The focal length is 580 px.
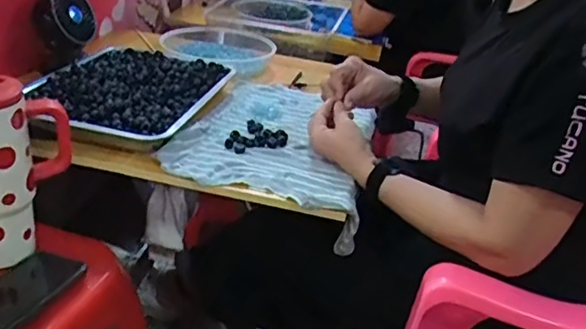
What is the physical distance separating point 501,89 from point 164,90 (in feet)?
1.851

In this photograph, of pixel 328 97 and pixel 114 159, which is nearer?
pixel 114 159

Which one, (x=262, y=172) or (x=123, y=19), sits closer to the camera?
(x=262, y=172)

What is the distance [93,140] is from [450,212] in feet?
1.688

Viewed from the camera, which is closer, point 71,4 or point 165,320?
point 71,4

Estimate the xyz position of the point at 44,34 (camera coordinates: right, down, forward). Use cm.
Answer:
(-45.1, -23.6, 105.5)

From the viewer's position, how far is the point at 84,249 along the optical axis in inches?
30.67

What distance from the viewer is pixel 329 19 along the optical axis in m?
1.774

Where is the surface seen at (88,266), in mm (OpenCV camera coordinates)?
(-273, 136, 774)

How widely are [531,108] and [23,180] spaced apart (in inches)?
24.91

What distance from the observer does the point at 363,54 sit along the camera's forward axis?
1.599 metres

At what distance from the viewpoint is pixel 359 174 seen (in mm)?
880

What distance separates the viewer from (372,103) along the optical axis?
104.0 centimetres

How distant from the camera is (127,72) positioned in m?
1.000

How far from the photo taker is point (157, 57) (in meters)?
1.122

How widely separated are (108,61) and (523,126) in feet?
2.315

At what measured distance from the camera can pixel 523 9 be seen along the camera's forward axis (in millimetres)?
816

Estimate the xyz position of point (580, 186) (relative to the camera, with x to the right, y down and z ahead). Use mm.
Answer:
(391, 30, 786)

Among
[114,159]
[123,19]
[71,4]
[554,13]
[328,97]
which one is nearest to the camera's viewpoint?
[554,13]

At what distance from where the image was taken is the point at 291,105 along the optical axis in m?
1.092

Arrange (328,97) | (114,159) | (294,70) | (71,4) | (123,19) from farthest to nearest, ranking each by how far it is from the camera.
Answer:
(123,19) > (294,70) > (71,4) > (328,97) > (114,159)

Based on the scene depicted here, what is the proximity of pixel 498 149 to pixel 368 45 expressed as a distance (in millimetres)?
869

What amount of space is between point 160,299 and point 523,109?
88.0 cm
